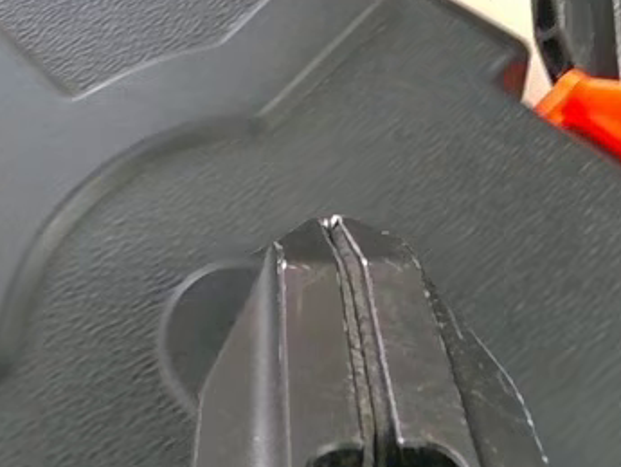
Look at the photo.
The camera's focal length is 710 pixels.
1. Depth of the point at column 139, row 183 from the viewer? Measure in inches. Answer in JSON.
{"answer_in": 4.3}
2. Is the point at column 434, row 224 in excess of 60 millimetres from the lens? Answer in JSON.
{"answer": true}
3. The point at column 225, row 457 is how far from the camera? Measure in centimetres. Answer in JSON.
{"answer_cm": 5.9}
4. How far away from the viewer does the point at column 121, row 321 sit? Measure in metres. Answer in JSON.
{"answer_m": 0.105}
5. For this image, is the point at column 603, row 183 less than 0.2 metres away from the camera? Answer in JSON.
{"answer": true}
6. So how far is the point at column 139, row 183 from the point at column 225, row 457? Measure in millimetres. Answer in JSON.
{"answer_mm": 60}
